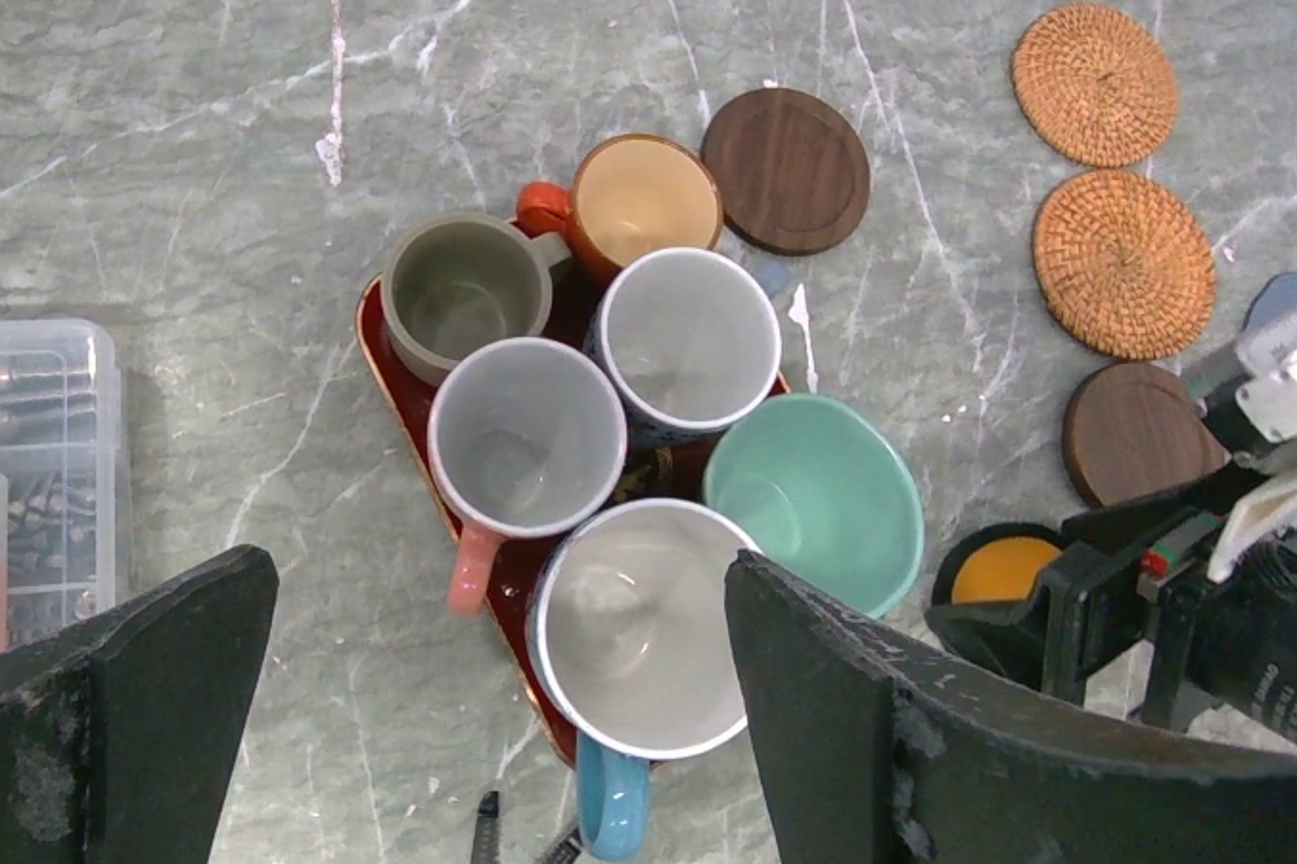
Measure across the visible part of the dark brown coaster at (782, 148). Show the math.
Actual span ≈ 8.9 cm
Opposite edges: (758, 90), (821, 250)
Apparent span = √((821 - 758)² + (250 - 90)²) = 172 px
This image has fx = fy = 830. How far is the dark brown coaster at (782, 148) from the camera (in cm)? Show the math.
Depth = focal length · actual span / apparent span = 830 · 8.9 / 172 = 42.9 cm
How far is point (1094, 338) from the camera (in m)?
0.426
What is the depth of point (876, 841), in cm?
8.4
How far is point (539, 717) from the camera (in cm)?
34.5
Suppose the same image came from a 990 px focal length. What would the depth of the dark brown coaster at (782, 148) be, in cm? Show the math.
Depth = focal length · actual span / apparent span = 990 · 8.9 / 172 = 51.2 cm
